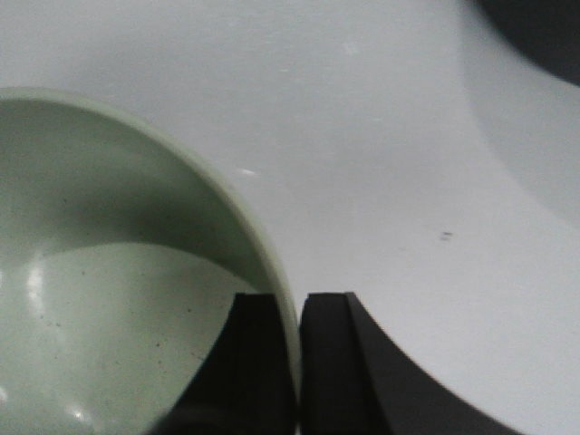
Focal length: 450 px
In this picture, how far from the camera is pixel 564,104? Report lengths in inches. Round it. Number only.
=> 8
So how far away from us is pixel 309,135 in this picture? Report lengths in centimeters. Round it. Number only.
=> 22
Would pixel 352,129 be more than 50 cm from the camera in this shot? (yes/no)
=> no
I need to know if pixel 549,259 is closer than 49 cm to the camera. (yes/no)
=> yes
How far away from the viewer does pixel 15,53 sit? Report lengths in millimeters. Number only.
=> 227
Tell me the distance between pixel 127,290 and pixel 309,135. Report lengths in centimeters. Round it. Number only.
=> 11
